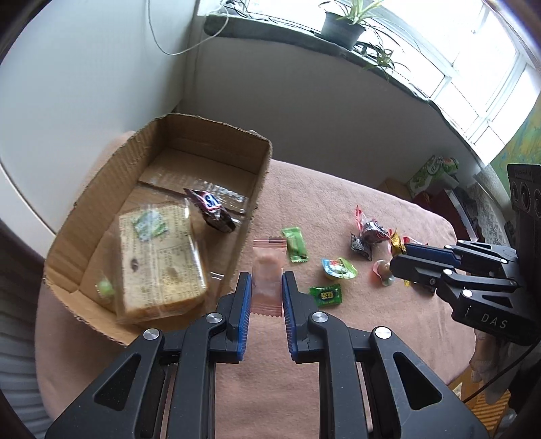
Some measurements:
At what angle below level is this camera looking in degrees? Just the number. 53
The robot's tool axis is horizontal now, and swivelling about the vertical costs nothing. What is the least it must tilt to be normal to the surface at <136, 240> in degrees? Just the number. 86
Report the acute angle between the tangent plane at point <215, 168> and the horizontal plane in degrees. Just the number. 1
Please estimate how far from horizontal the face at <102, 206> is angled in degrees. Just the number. 80
